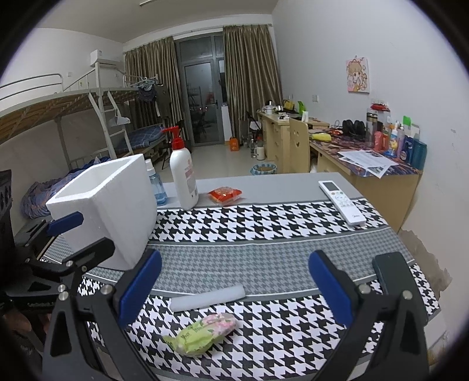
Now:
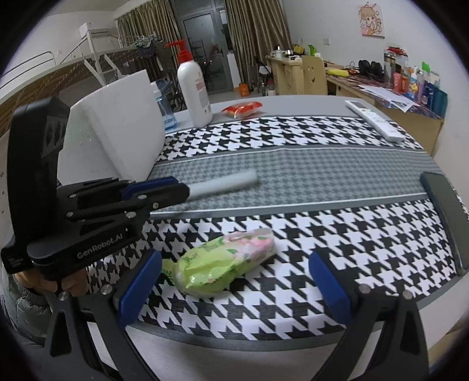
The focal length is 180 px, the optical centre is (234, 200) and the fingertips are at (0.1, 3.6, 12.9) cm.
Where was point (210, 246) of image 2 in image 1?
[196, 328]
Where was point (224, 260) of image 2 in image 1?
[207, 336]
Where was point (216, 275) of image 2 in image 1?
[203, 345]
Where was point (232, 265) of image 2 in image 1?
[212, 338]
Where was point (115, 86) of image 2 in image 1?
[119, 177]
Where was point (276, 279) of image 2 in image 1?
[233, 345]
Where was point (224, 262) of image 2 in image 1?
[207, 337]
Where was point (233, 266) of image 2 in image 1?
[212, 339]
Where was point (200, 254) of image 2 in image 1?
[191, 333]
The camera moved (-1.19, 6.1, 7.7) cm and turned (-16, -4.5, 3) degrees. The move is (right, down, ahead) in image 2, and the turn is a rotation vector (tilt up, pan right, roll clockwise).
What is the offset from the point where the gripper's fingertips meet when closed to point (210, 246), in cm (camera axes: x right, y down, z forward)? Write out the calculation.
Match in image 1: (196, 328)
Lens distortion: too large to triangulate
Estimated depth ≈ 12.4 cm
Right of the camera = (x - centre x) × depth / focal length = (210 - 234) × 12.4 / 180 = -1.7 cm
Down from the camera = (y - centre y) × depth / focal length = (246 - 200) × 12.4 / 180 = 3.2 cm
From the fingertips = (right, down, depth) - fingertips = (-1.7, 3.2, 12.4) - (0.1, 3.6, 12.9) = (-1.8, -0.4, -0.5) cm
Between the fingers? yes
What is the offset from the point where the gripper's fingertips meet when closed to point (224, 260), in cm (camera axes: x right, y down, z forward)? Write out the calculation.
Match in image 1: (207, 336)
Lens distortion: too large to triangulate
Estimated depth ≈ 11.5 cm
Right of the camera ≈ -0.7 cm
Down from the camera ≈ 4.0 cm
From the fingertips = (right, down, depth) - fingertips = (-0.7, 4.0, 11.5) - (0.1, 3.6, 12.9) = (-0.8, 0.4, -1.4) cm
Between the fingers? yes
